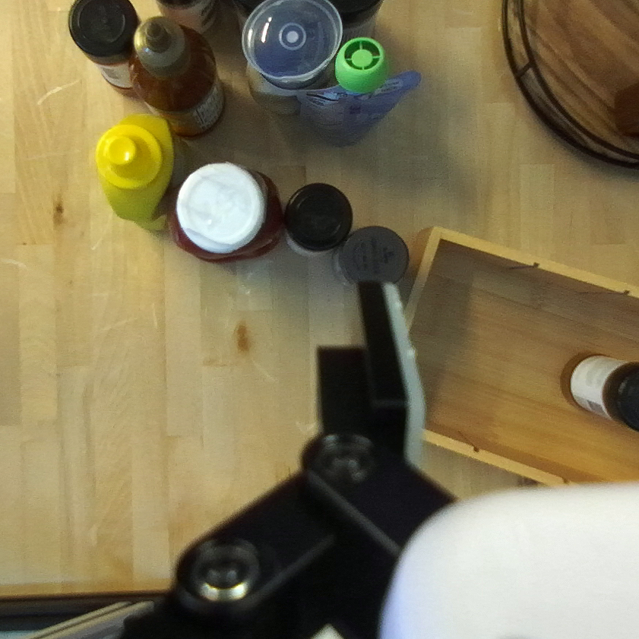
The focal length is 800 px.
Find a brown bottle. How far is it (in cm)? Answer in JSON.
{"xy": [172, 67], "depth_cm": 47.8}
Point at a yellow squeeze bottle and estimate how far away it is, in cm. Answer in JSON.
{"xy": [137, 143], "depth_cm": 47.8}
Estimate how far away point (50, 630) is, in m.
0.562
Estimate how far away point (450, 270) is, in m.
0.620
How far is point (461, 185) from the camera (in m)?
0.628
